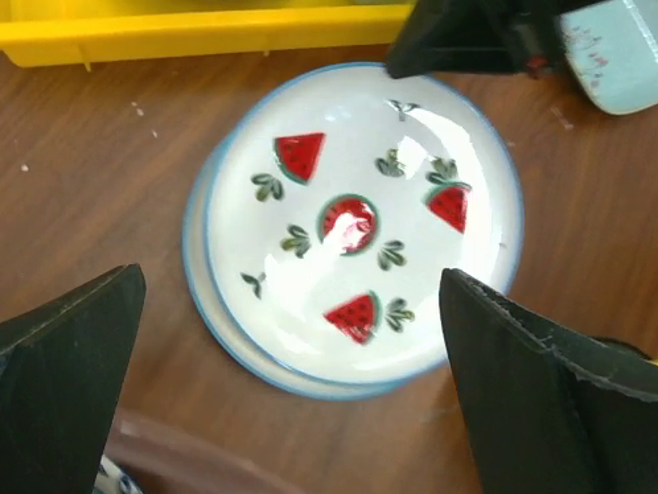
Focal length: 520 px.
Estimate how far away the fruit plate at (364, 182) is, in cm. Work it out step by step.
Real span ≈ 20.3 cm
Edges: (250, 340), (469, 103)
Span in the image = √((469 − 250)² + (340 − 103)²) = 323 px
Depth = focal length × real span ÷ span in the image = 520 × 20.3 ÷ 323 = 32.7 cm
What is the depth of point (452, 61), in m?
0.292
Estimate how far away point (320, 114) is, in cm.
32.7
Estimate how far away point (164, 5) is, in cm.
37.9
